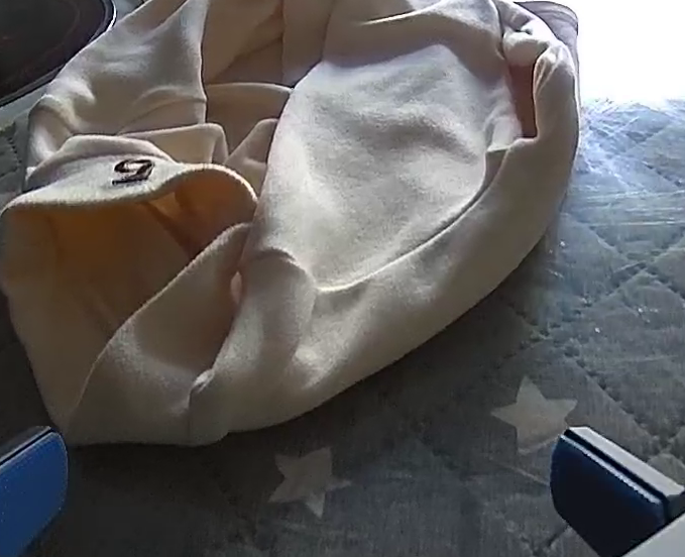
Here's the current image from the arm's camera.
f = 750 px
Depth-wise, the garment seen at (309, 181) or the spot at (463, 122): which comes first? the garment seen at (309, 181)
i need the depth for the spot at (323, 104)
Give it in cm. 30.1 cm
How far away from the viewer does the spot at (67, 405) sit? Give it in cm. 21.1 cm
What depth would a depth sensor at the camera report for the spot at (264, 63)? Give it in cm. 35.9 cm
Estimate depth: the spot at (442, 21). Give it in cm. 34.4 cm
